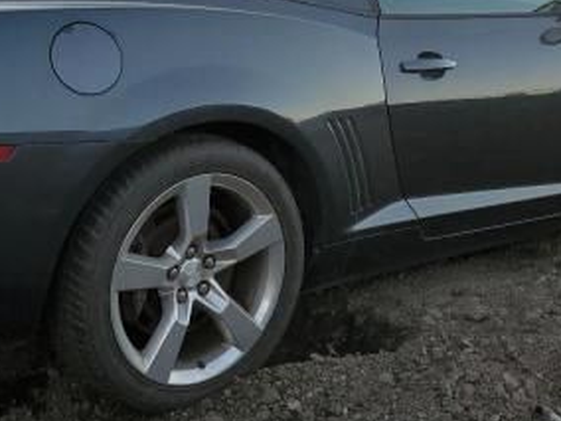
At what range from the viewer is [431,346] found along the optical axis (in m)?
3.39

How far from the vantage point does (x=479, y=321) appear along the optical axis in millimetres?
3637

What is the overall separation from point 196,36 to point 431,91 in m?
0.91

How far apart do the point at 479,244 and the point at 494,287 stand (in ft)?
0.89

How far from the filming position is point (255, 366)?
10.3ft

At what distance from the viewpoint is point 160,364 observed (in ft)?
9.38

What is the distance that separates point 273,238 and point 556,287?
1394mm

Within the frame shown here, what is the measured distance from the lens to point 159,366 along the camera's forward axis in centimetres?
286

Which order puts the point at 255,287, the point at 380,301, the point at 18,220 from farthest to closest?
the point at 380,301 → the point at 255,287 → the point at 18,220

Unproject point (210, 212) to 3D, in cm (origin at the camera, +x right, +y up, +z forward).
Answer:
(-20, 0, 299)

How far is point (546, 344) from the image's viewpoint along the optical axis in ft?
11.4

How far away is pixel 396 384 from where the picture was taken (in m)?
3.17

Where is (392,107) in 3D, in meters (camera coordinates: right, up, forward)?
(0.35, 0.32, 3.27)

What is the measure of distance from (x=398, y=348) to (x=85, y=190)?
1265 millimetres

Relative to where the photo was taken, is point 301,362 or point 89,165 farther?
point 301,362

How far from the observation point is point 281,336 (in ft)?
10.7

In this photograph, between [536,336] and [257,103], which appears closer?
[257,103]

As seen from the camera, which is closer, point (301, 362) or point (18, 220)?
point (18, 220)

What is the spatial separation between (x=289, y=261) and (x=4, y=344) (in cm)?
97

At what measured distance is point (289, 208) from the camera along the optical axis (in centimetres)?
305

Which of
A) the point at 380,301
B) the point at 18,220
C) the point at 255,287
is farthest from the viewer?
the point at 380,301

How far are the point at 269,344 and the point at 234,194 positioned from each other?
1.57 ft

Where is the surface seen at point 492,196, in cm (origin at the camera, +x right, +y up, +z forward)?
(73, 5, 368)
